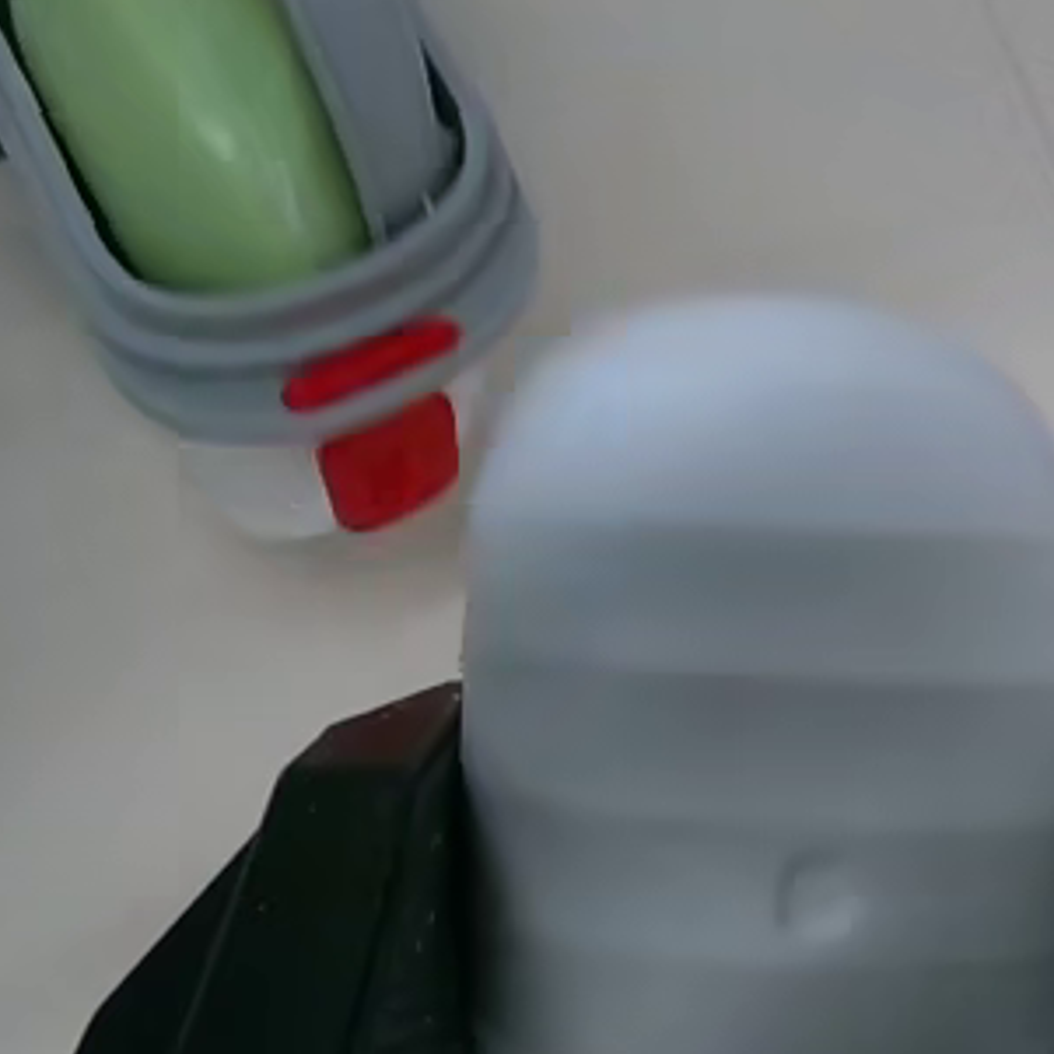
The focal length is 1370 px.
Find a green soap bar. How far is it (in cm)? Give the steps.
Position in the image: (148, 19)
Endpoints: (47, 108), (282, 7)
Span in the image = sqrt((282 - 47)^2 + (108 - 7)^2) = 256 px
True span ≈ 2.8 cm
Distance = focal length * true span / span in the image = 1370 * 2.8 / 256 = 15.0 cm
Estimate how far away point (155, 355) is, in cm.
15.0
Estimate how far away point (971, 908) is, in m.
0.077
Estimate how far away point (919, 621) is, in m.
0.077
